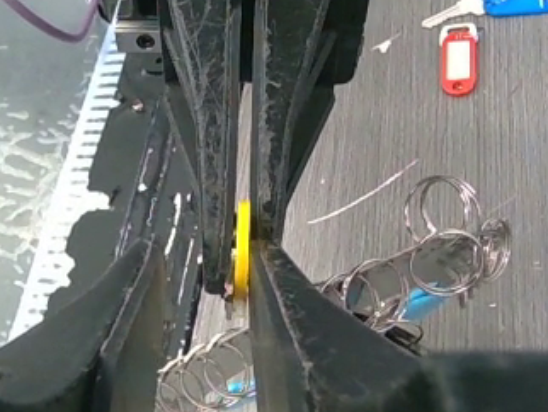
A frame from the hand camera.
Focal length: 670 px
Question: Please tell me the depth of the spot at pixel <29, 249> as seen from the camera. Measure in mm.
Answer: The spot at pixel <29, 249> sits about 470 mm away.

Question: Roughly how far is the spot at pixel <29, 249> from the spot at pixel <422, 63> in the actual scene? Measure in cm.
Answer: Straight line: 30.6 cm.

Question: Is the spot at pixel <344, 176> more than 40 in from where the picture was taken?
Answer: No

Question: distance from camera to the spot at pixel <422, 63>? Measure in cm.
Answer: 46.3 cm from the camera.

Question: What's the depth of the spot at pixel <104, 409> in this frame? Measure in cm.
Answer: The depth is 7.4 cm.

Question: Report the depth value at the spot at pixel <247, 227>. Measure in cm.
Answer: Around 15.4 cm.

